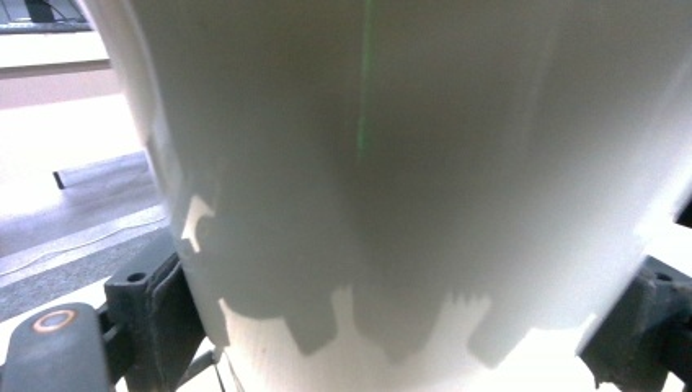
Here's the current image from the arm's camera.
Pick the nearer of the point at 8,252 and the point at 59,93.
The point at 59,93.
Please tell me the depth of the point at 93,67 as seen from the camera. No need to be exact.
~1.3 m.
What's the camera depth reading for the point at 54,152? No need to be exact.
~1.3 m.
